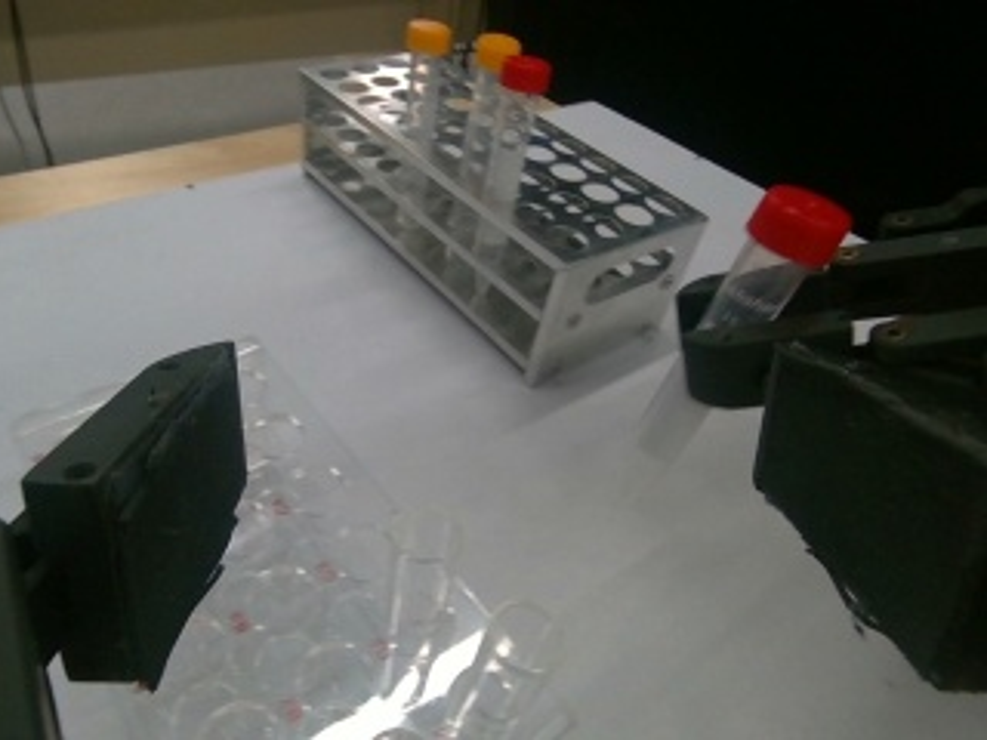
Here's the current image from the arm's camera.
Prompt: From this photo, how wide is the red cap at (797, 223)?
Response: approximately 0.8 inches

